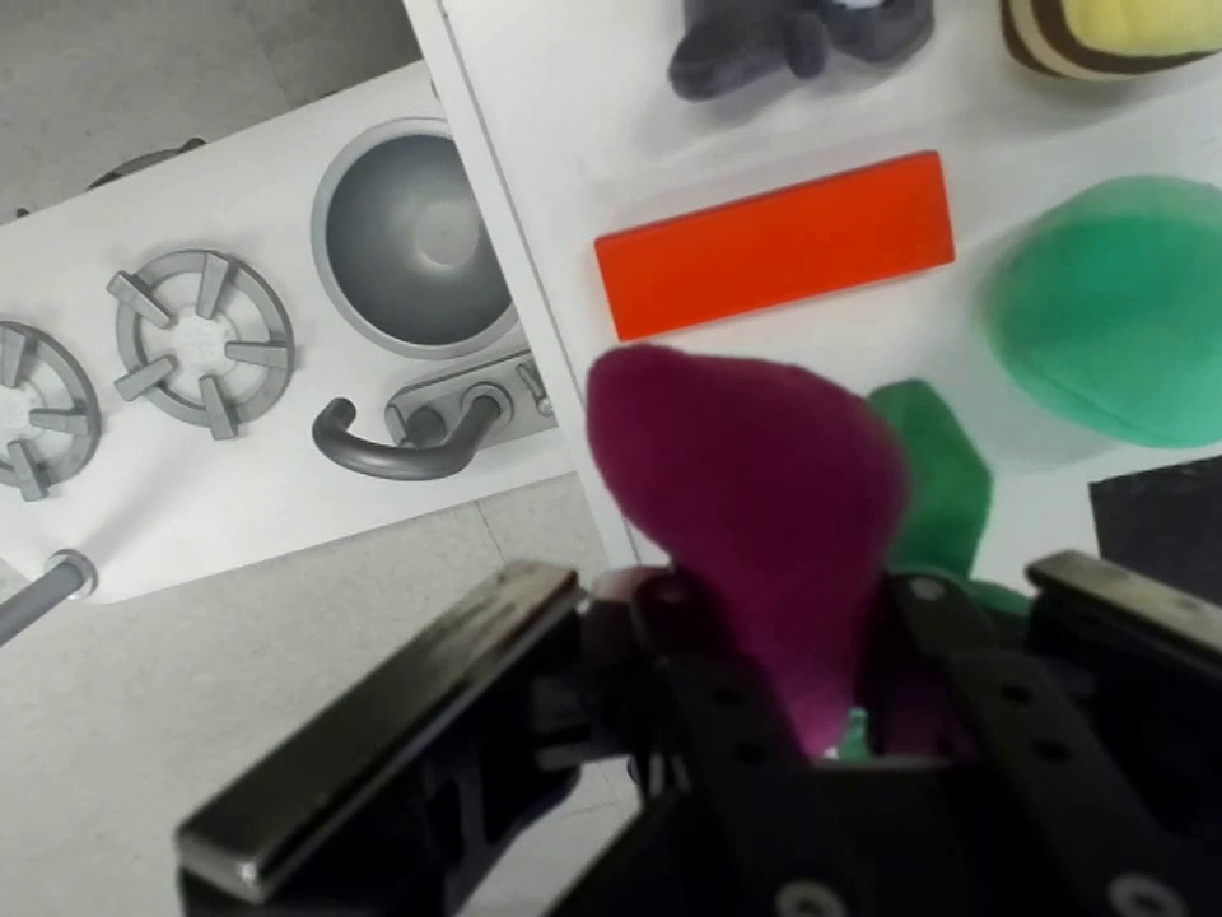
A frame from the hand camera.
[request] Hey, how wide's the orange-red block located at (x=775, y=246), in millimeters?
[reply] Around 29 mm across.
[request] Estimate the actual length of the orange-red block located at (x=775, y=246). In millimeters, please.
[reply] 91 mm, roughly.
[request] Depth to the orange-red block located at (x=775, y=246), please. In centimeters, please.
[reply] Estimated at 24.8 cm.
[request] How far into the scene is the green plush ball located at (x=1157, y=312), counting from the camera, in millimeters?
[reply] The green plush ball located at (x=1157, y=312) sits about 203 mm away.
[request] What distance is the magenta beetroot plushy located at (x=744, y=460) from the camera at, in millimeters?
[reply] Somewhere near 151 mm.
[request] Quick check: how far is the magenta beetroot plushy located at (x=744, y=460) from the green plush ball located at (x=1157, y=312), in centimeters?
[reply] Best guess: 11.6 cm.
